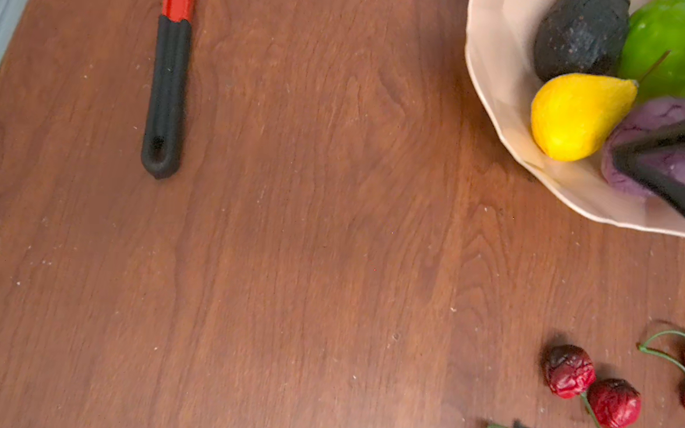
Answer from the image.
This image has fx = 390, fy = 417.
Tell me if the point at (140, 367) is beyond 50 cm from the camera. Nope.
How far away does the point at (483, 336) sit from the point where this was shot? It's about 27.1 cm away.
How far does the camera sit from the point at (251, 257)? Roughly 27.3 cm.
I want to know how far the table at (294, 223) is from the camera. Looks like 28.0 cm.
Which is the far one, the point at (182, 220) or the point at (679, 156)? The point at (182, 220), I'd say.
